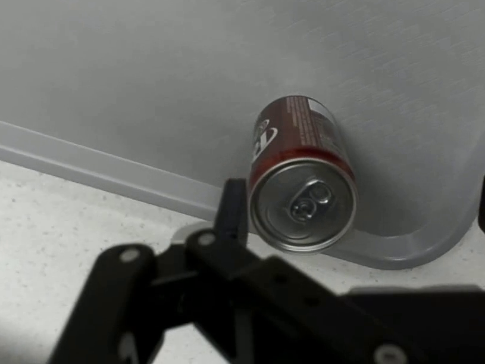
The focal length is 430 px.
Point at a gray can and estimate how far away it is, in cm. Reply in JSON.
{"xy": [303, 192], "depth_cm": 20.8}
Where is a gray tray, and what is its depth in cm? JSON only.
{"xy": [110, 47], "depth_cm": 28.4}
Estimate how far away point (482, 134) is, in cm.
31.2
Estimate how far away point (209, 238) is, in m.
0.113
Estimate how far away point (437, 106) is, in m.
0.304
